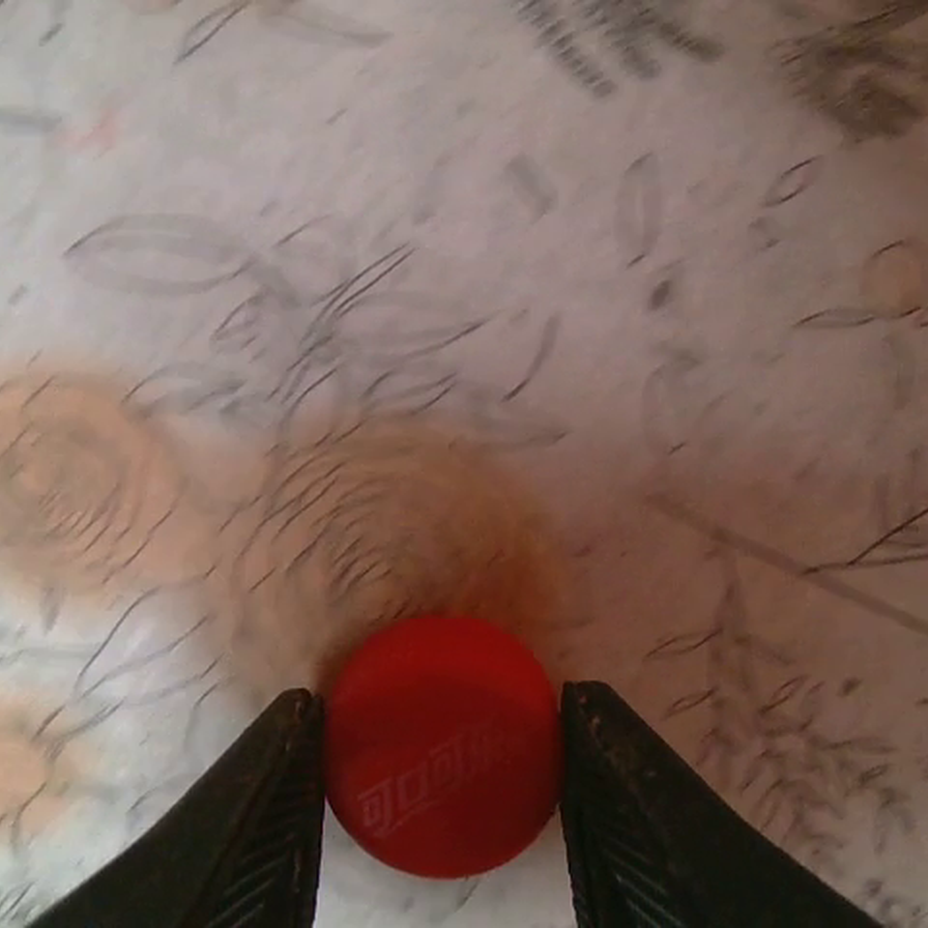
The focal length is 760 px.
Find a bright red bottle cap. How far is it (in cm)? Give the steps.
Pixel: (441, 747)
Edge pixels: (443, 615), (443, 878)
Size in the image = 878 - 615 = 263 px
Real size: about 3.1 cm
Distance = focal length * real size / size in the image = 760 * 3.1 / 263 = 9.0 cm
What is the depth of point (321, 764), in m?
0.090
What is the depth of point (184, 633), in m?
0.096
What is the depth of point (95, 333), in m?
0.091
